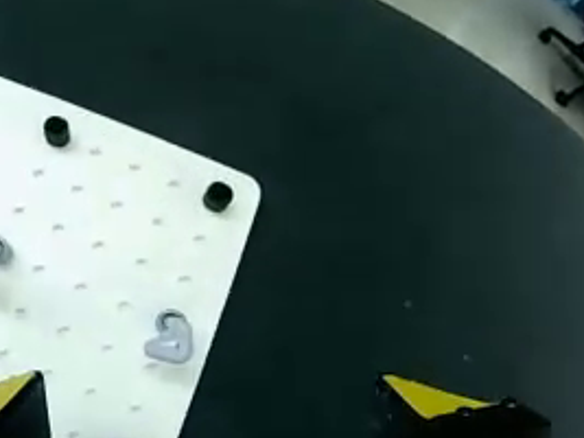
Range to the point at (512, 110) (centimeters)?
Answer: 34.3
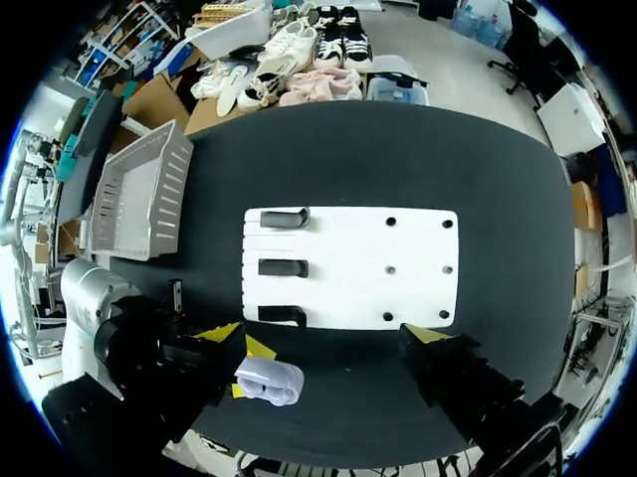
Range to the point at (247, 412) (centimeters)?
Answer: 28.4
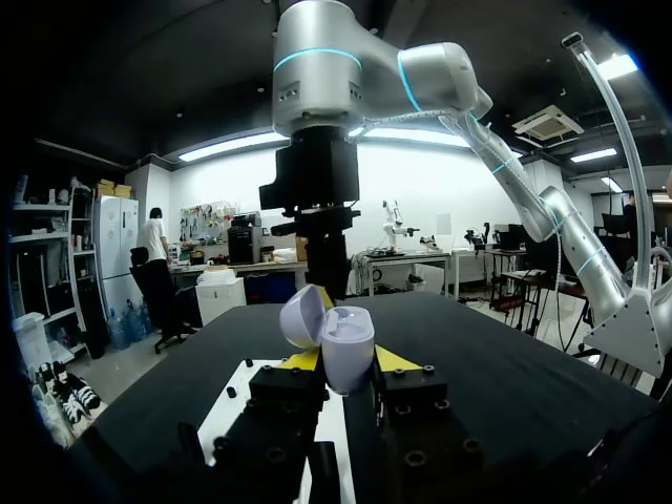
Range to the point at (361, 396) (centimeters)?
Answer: 23.8
